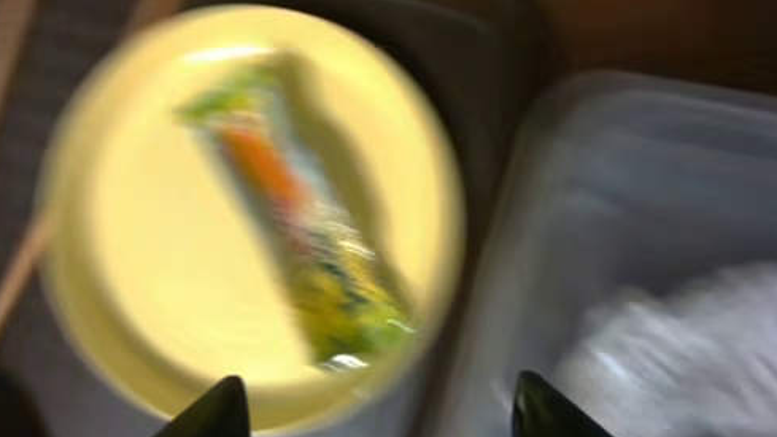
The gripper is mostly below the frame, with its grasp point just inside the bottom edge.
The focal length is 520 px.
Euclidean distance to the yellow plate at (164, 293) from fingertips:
0.181 metres
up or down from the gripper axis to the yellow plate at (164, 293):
down
